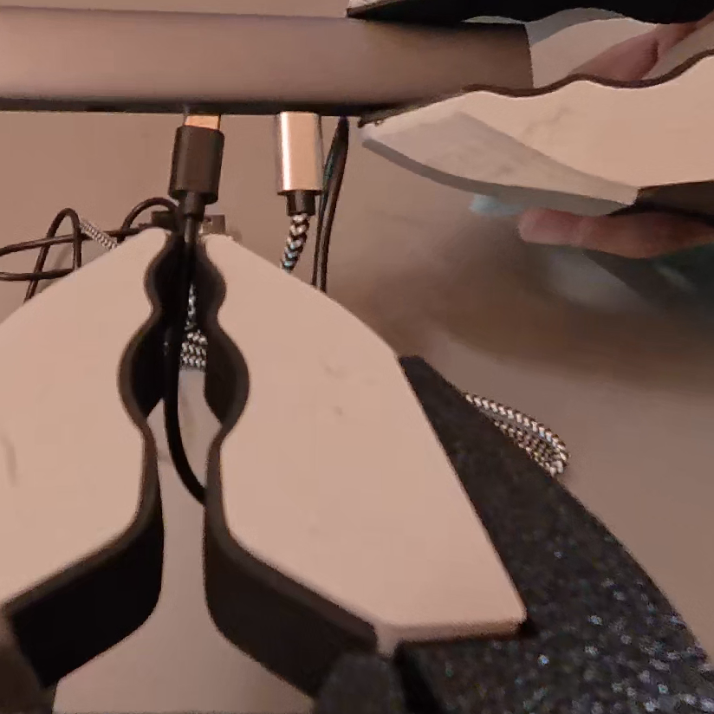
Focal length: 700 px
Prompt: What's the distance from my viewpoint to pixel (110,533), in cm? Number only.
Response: 7

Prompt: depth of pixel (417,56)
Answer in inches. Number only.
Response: 6

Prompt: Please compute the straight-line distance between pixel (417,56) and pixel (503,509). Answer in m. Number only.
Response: 0.11

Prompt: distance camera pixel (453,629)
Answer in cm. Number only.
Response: 7

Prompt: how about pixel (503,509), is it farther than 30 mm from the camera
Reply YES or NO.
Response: YES.

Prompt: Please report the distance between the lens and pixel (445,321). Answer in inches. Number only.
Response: 10

